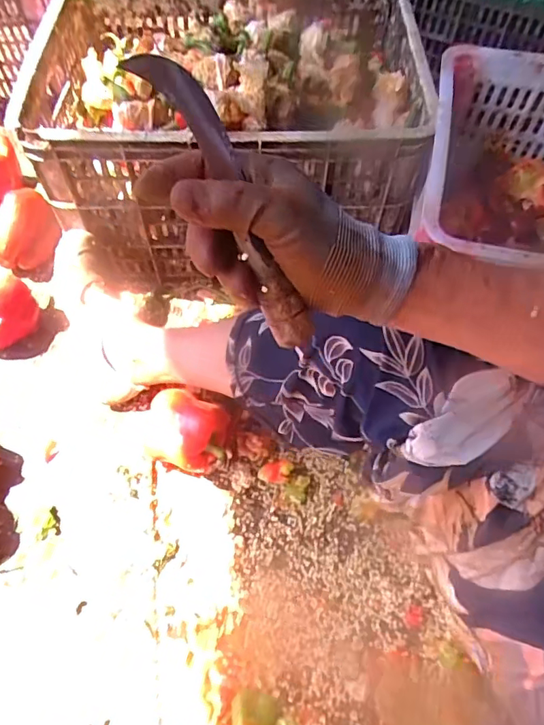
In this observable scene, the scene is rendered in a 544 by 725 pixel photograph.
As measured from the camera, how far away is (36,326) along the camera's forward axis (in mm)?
769

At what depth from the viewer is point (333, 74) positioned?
2.176ft

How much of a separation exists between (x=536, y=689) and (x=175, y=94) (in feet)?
1.498

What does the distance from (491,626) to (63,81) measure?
0.837 m

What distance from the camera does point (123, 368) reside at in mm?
667

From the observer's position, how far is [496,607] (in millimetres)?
402

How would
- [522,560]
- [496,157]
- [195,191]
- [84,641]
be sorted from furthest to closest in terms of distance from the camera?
[496,157] → [84,641] → [522,560] → [195,191]

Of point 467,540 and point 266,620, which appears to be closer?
point 467,540

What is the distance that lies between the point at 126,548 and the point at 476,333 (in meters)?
0.497

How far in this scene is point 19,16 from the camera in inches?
35.28

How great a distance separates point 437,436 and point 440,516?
0.236ft

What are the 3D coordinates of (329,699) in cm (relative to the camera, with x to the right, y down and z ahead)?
(6.3, 36.7, 58.6)

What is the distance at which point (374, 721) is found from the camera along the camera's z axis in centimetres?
57.2

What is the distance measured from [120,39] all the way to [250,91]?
333 mm

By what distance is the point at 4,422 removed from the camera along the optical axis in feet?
2.327

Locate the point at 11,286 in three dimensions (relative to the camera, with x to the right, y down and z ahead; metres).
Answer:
(-0.367, -0.108, 0.722)

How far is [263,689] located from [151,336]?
42.4 centimetres

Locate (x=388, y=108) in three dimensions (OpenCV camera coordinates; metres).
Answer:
(0.157, -0.342, 0.678)

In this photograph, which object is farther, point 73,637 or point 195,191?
point 73,637

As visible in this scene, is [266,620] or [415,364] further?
[266,620]

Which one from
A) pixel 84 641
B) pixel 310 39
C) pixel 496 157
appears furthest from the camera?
pixel 496 157

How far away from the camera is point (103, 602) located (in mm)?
605

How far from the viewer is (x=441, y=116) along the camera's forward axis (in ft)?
1.931
